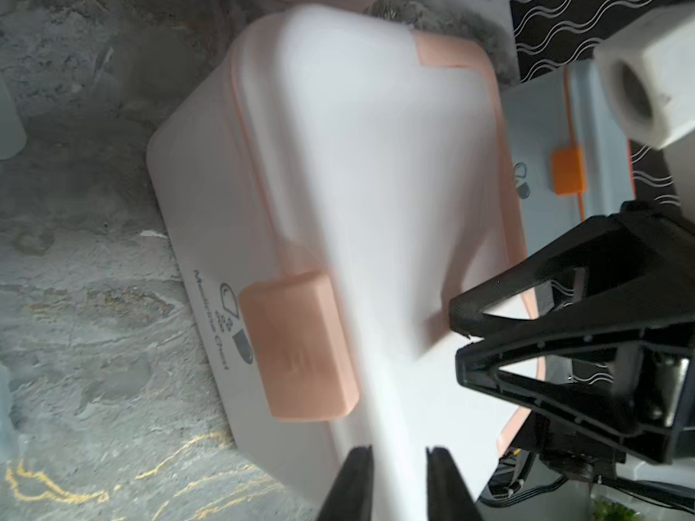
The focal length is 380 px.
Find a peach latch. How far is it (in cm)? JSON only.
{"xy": [301, 344], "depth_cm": 13.7}
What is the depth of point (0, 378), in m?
0.162
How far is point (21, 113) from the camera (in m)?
0.180
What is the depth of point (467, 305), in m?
0.168
